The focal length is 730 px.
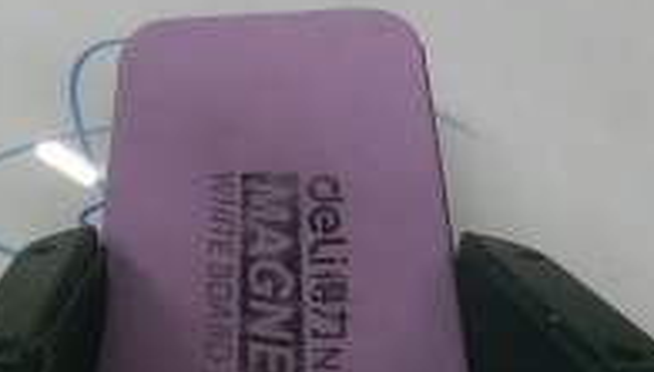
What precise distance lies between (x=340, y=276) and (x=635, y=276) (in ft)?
0.240

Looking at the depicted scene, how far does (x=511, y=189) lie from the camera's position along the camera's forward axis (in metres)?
0.146

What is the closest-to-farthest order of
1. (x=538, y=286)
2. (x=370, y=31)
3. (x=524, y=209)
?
(x=538, y=286) < (x=370, y=31) < (x=524, y=209)

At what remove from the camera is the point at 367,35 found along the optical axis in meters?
0.107

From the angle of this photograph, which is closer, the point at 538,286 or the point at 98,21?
the point at 538,286

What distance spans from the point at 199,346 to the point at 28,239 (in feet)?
0.210

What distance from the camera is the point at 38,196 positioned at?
136mm

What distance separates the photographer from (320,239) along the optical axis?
90 millimetres

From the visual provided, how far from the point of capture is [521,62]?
0.162 meters

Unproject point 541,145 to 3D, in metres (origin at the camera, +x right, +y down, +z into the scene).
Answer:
(0.041, -0.007, 0.152)

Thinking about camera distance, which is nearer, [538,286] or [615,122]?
[538,286]

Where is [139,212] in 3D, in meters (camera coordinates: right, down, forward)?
(-0.024, 0.003, 0.091)

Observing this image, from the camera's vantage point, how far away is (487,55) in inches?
6.40

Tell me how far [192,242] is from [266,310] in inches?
0.50

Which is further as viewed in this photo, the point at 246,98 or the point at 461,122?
the point at 461,122

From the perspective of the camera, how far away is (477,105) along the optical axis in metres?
0.156

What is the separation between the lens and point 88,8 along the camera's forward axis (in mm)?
162

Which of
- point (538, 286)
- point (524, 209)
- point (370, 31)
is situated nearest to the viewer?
point (538, 286)

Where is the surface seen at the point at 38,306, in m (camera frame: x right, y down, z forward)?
(-0.029, 0.012, 0.070)

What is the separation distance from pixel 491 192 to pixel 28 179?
0.293 ft

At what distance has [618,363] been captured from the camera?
2.66 inches

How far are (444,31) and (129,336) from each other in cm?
10.7
